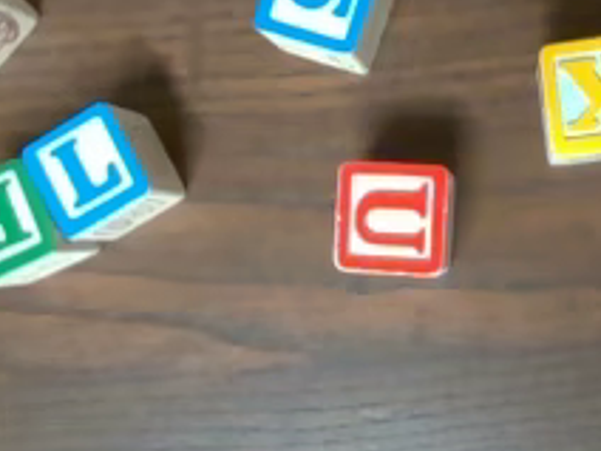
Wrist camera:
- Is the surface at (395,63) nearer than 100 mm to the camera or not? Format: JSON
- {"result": false}
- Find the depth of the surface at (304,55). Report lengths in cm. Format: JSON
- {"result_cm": 27.9}
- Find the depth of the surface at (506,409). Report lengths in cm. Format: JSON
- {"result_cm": 27.2}
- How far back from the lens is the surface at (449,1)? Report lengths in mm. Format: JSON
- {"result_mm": 279}
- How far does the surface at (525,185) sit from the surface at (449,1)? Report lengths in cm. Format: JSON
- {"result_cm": 6.1}
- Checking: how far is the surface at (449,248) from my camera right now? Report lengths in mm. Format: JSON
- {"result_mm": 258}
